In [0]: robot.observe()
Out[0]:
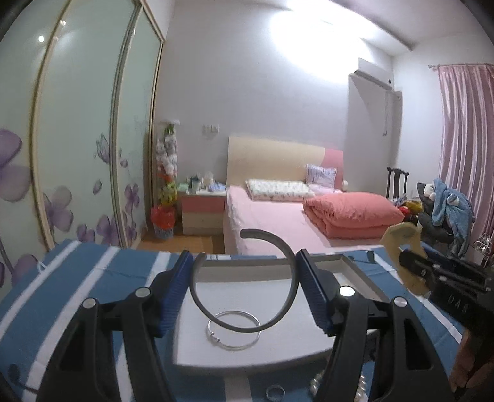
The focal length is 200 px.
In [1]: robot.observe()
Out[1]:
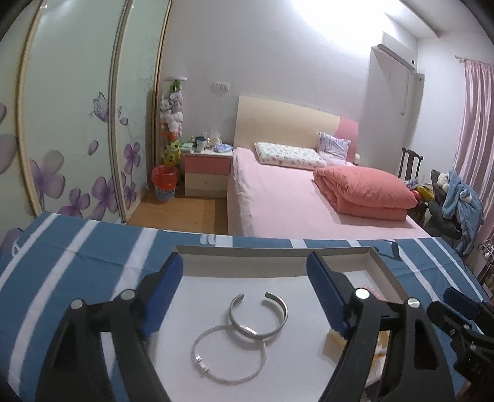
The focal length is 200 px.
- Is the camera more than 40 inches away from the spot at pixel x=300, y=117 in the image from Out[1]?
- yes
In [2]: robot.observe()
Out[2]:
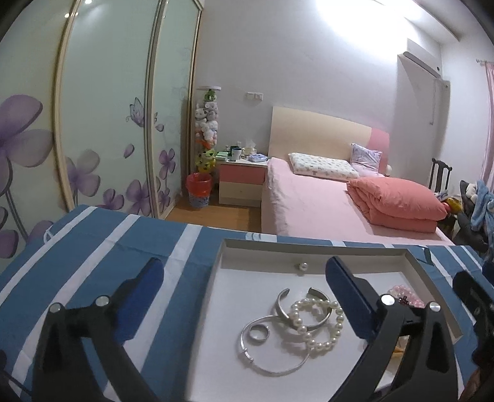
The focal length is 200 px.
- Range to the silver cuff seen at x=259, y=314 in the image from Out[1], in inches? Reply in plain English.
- 7.9 inches or so.
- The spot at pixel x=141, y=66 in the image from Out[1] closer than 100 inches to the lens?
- yes
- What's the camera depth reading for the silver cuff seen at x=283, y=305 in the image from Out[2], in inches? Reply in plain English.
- Maybe 7.9 inches.
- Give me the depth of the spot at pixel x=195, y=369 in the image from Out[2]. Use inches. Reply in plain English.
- Looks like 4.4 inches.
